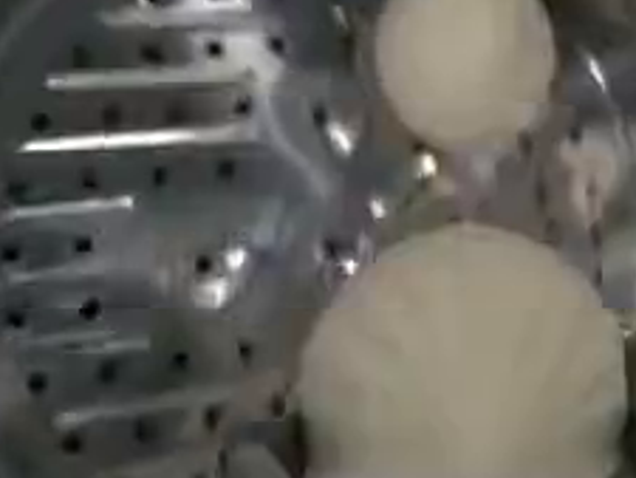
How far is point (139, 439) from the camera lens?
35.0 cm

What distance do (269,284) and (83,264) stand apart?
69 millimetres

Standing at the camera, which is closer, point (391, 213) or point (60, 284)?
point (60, 284)

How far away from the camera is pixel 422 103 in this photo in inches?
13.90

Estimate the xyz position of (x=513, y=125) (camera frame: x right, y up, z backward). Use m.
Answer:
(0.078, 0.045, -0.359)

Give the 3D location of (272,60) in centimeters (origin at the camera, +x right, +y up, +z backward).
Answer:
(-1.7, 7.1, -36.8)

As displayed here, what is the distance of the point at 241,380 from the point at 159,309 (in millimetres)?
41

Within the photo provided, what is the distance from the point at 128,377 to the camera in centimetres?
34.9

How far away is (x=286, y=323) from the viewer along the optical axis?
36.4 centimetres

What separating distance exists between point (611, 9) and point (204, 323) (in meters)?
0.20

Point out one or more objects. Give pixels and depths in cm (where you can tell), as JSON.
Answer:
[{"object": "baozi", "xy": [464, 371]}, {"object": "steamer", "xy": [1, 74], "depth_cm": 34.1}, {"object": "perforated tray", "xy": [125, 227], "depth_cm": 35.1}]

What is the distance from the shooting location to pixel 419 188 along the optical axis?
1.242 feet

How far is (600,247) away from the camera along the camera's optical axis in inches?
15.47

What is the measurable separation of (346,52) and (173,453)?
0.556 feet

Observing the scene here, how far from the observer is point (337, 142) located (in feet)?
1.22

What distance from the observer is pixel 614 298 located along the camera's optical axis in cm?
38.3
